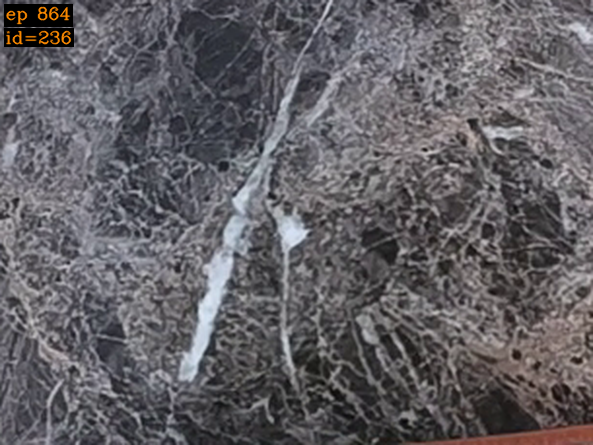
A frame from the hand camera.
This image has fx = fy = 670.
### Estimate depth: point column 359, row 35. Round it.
about 0.18 m

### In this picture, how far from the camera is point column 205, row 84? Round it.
about 0.18 m

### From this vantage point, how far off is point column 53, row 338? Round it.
about 0.16 m

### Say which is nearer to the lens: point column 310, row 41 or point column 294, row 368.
point column 294, row 368

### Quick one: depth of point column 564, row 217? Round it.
about 0.14 m

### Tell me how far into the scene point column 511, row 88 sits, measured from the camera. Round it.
about 0.16 m

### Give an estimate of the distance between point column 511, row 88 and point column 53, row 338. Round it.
about 0.13 m

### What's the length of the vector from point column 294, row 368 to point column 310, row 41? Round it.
about 0.09 m

